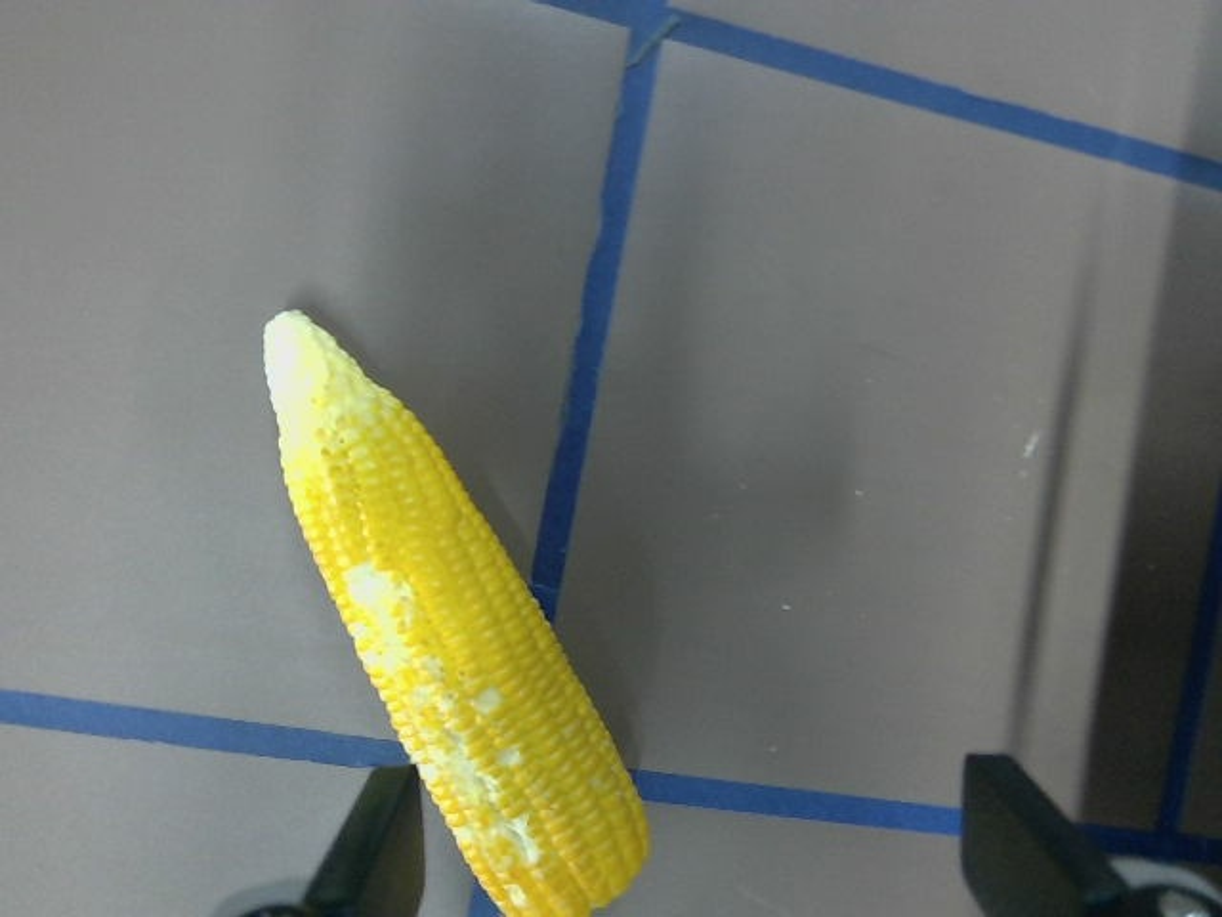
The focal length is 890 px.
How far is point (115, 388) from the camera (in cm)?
25.4
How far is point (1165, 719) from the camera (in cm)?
32.1
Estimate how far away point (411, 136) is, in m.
0.264
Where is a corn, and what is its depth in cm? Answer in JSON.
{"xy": [493, 717], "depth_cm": 23.2}
